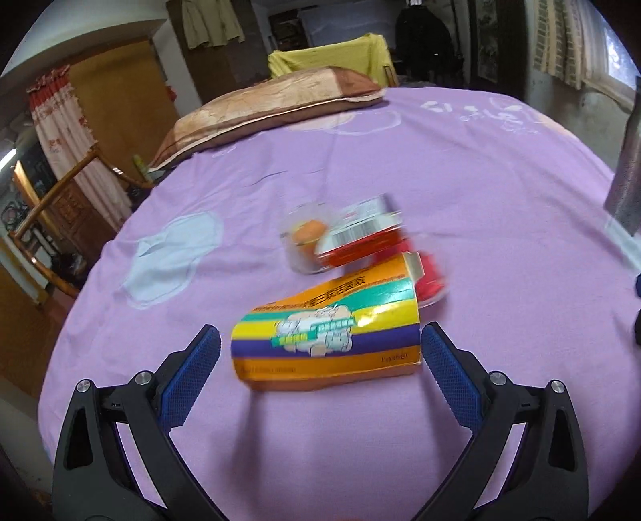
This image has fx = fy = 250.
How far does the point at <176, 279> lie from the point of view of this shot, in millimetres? about 221 millimetres
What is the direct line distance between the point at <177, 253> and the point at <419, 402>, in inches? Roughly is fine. about 11 inches
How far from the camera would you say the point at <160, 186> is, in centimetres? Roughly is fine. about 42 centimetres
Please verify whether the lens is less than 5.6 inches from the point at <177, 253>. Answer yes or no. no
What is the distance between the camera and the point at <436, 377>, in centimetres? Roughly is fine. about 9 centimetres
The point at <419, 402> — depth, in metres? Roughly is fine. about 0.11 metres
